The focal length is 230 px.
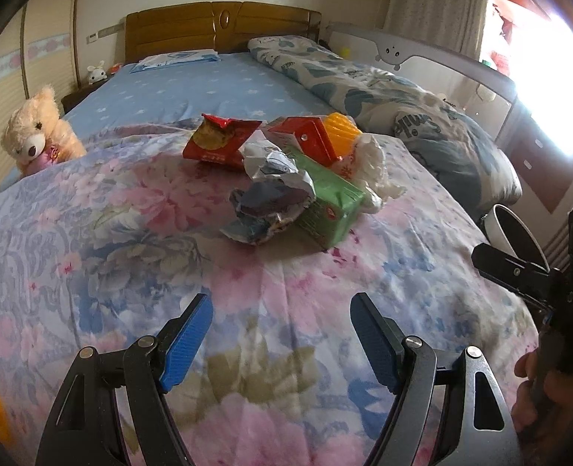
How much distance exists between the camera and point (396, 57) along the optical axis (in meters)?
0.99

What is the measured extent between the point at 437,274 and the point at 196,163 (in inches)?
11.23

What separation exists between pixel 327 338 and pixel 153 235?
0.524 feet

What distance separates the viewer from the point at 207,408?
0.10 meters

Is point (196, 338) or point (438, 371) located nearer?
point (438, 371)

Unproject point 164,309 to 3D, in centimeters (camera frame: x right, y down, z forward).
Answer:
(-8.3, 5.2, 13.4)

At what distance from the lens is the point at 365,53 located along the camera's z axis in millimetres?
1223

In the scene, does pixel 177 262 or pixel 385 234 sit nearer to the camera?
pixel 177 262

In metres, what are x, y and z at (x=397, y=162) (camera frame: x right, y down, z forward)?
(0.175, -0.111, 0.321)

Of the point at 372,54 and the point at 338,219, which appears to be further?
the point at 372,54

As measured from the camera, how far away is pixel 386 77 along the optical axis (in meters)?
0.84

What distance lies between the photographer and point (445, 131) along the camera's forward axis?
0.42 meters

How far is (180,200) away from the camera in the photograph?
0.668 feet

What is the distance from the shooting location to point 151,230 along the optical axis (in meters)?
0.18

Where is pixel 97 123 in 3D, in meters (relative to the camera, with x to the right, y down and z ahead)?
(-0.607, -0.360, 0.489)

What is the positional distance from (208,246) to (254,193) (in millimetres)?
60

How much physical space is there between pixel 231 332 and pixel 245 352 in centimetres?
1.6

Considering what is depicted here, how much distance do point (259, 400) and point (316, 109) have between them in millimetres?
764

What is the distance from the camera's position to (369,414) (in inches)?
4.08

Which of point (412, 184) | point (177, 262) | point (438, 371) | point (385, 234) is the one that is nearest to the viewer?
point (438, 371)

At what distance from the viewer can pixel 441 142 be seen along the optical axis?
0.40m

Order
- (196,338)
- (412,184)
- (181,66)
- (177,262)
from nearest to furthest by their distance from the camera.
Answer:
(196,338) < (177,262) < (412,184) < (181,66)

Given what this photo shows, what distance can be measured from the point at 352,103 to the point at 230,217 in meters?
0.62
